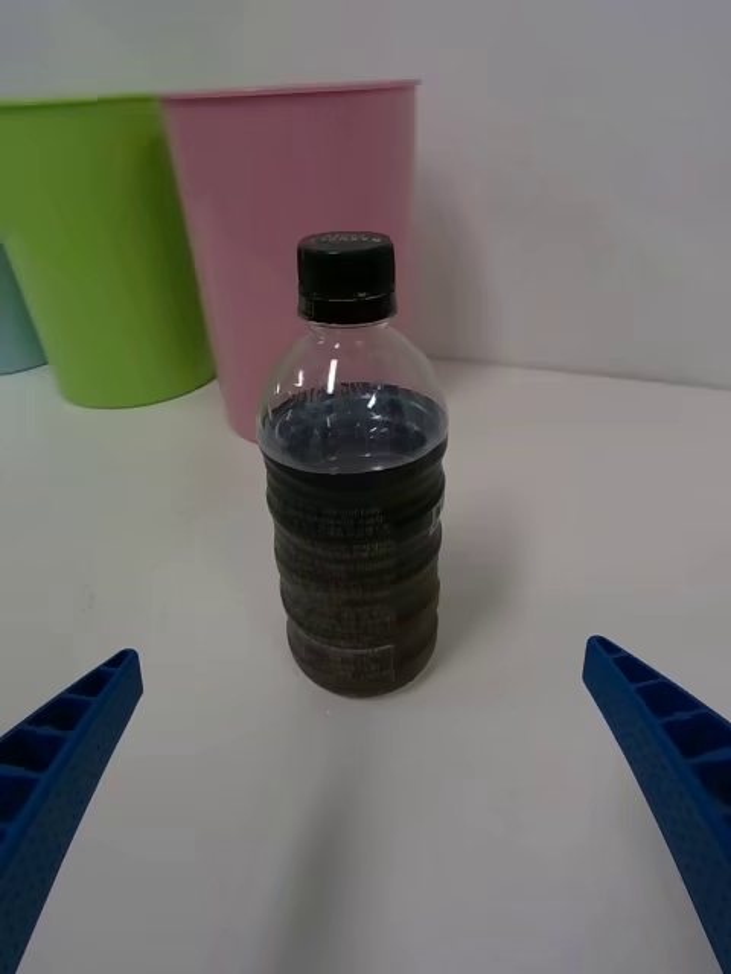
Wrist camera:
Q1. Ignore everything else; how wide is the bottle at (355, 487)?
A1. Approx. 62 millimetres.

Q2. What's the range from the camera to the bottle at (355, 487)?
A2. Approx. 198 millimetres.

